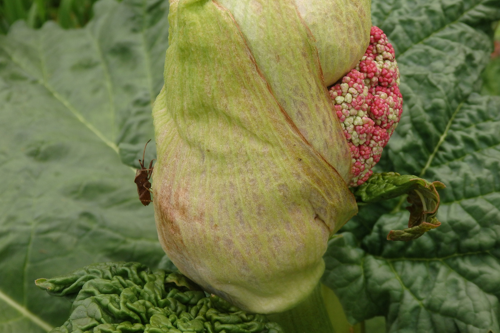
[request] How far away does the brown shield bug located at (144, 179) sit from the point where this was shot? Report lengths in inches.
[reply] Approx. 10.6 inches.
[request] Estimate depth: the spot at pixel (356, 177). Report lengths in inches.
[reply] Approx. 9.9 inches.
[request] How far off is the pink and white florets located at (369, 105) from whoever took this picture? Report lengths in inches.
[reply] Approx. 9.7 inches.
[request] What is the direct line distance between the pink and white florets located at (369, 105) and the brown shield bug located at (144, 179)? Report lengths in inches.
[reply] Approx. 3.0 inches.
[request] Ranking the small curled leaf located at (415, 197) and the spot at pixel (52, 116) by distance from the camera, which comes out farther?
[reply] The spot at pixel (52, 116).
